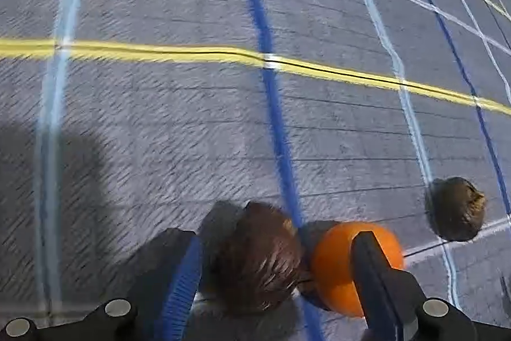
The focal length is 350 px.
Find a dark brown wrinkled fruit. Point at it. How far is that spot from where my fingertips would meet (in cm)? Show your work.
Where the fingertips would meet: at (273, 239), depth ~ 13.1 cm
Dark brown wrinkled fruit: at (259, 263), depth ~ 10.6 cm
Forward = object depth - fingertip depth = 10.6 - 13.1 = -2.5 cm
Right of the fingertips ~ -0.5 cm
Down from the fingertips ~ 0.1 cm
Total distance = sqrt(forward**2 + right**2 + down**2) = sqrt((-2.5)**2 + (-0.5)**2 + 0.1**2) = 2.6 cm
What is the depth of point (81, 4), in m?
0.14
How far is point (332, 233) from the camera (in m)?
0.14
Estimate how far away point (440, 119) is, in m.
0.24
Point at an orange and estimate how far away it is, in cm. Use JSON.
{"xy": [332, 271], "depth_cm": 13.0}
